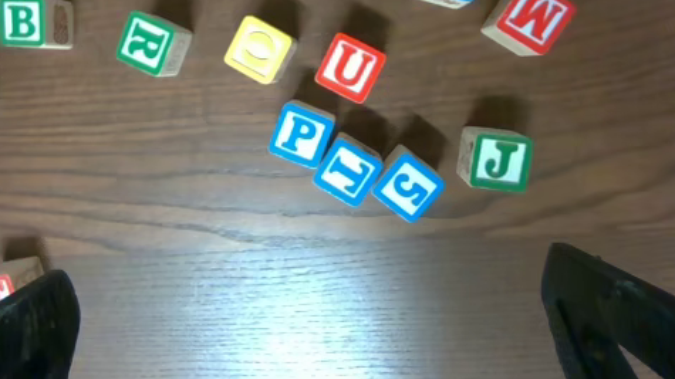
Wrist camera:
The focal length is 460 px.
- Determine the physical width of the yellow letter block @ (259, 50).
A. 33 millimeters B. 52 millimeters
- A.
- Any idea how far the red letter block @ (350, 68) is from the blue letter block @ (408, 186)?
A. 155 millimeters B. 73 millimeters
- B.
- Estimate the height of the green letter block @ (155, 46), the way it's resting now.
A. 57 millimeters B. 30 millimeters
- B.
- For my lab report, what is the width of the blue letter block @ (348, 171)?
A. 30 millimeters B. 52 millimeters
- A.
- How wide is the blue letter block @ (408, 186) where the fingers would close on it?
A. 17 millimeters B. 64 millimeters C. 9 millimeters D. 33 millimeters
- D.
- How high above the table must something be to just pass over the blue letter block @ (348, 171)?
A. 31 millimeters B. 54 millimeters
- A.
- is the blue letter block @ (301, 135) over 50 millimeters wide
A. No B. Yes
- A.
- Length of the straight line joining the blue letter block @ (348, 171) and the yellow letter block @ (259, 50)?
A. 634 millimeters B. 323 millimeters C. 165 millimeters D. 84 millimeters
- D.
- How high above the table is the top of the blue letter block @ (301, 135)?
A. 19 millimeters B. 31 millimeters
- B.
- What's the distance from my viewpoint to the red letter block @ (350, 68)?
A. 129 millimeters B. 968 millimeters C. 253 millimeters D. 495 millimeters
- C.
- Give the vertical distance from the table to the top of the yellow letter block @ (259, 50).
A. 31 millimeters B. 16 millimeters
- A.
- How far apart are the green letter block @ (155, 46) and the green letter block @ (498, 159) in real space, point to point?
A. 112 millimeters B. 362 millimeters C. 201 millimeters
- C.
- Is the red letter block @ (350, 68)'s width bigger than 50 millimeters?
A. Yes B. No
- B.
